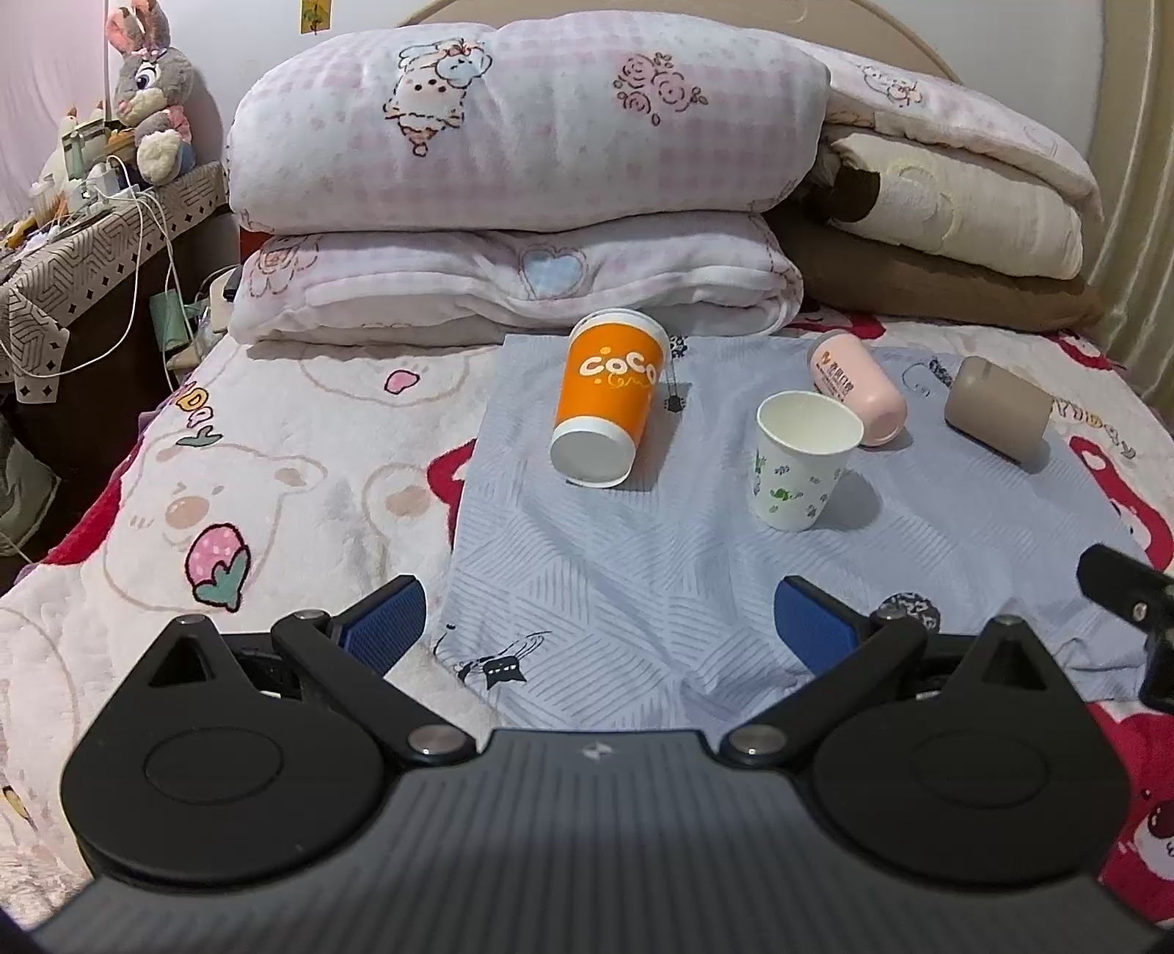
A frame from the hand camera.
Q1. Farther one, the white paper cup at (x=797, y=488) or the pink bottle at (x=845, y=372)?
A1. The pink bottle

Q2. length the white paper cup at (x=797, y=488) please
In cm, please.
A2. 9.6 cm

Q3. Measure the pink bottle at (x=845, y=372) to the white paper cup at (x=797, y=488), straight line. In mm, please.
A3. 162 mm

